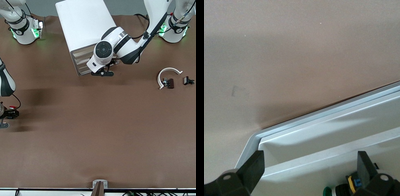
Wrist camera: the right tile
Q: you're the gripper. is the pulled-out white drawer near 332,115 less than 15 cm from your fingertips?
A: Yes
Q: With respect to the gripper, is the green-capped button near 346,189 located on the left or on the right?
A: Right
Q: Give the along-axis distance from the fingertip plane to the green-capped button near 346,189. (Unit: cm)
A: 2.2 cm
